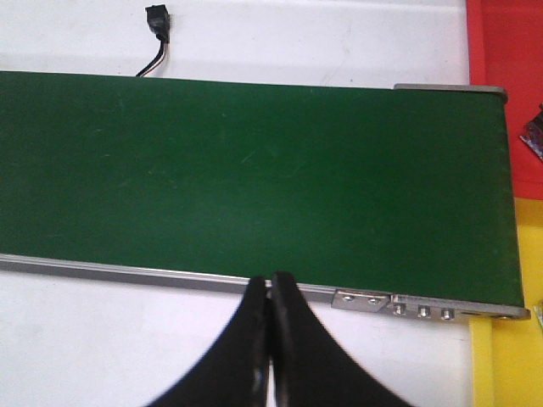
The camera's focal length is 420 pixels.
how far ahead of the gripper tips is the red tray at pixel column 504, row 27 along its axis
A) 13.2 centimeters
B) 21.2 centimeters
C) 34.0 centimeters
C)

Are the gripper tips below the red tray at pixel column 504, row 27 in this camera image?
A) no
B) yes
B)

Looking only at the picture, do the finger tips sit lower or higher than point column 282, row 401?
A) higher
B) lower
A)

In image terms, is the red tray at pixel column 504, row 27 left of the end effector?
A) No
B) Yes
A)

